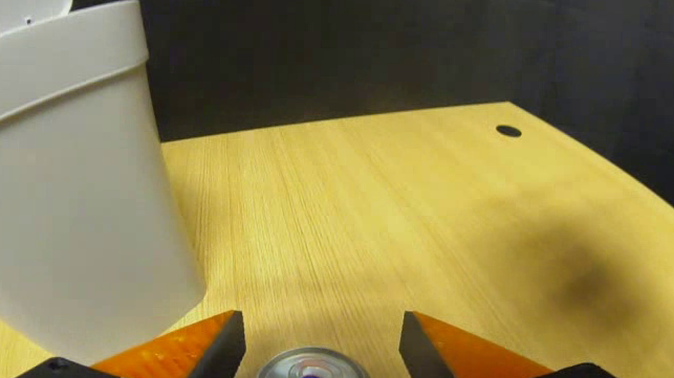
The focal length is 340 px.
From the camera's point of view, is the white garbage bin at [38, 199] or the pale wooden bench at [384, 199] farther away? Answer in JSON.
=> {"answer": "pale wooden bench"}
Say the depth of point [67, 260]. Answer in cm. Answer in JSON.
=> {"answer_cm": 16.0}
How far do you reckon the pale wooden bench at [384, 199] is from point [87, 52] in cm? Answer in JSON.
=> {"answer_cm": 36.5}
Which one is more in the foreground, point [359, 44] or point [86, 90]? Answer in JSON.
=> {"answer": "point [86, 90]"}
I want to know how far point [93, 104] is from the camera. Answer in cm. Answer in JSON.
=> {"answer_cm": 14.8}
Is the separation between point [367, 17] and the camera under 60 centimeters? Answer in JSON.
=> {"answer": true}
